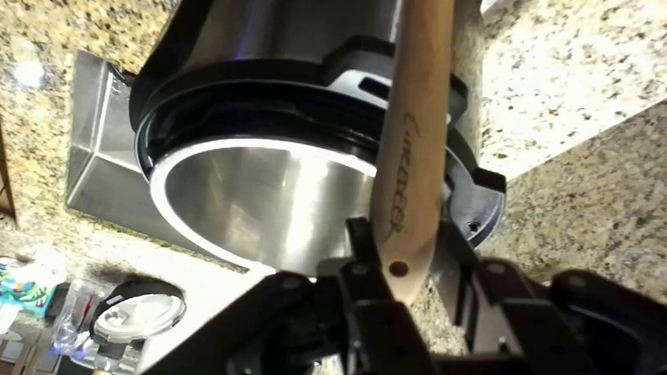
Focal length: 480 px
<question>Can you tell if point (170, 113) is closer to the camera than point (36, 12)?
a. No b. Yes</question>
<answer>b</answer>
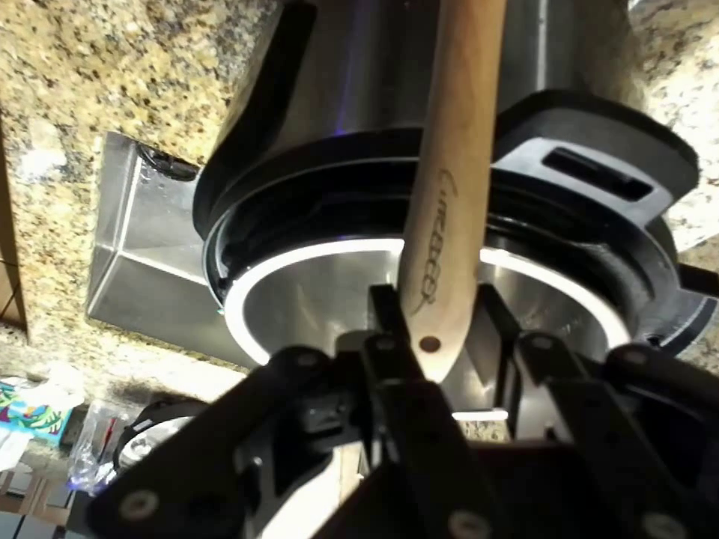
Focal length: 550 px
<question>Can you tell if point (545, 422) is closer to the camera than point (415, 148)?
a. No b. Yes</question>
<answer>b</answer>
